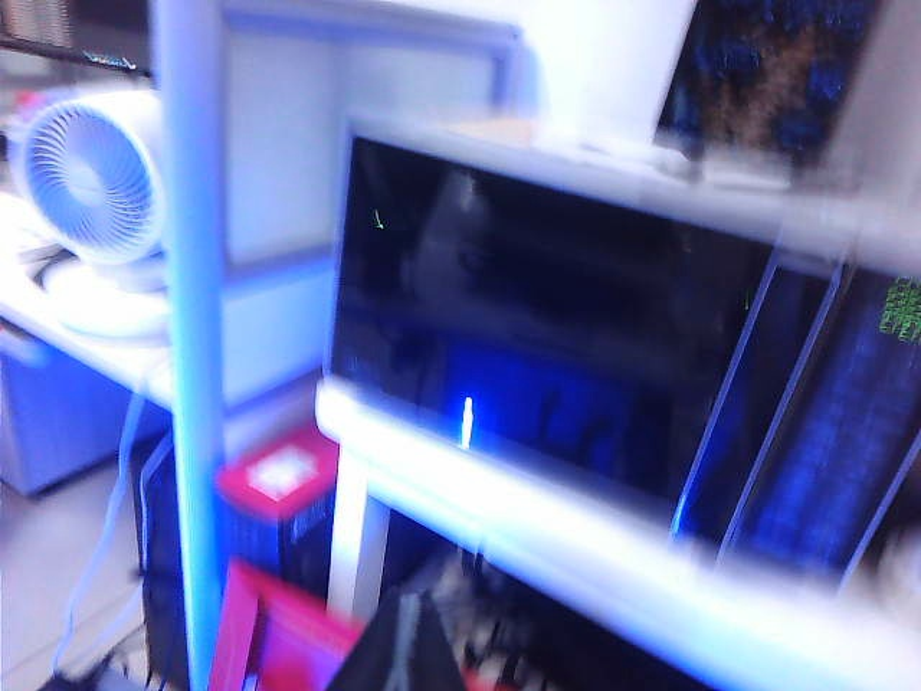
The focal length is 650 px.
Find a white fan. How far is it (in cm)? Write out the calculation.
Pixel: (84, 157)
Edge pixels: (85, 96), (94, 332)
Apparent size = √((94 - 85)² + (332 - 96)²) = 236 px
Actual size ≈ 27.6 cm
Distance = focal length · actual size / apparent size = 650 · 27.6 / 236 = 76.0 cm
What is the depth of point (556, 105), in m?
1.08
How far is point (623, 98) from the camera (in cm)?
102.8
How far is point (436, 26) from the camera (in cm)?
85.7
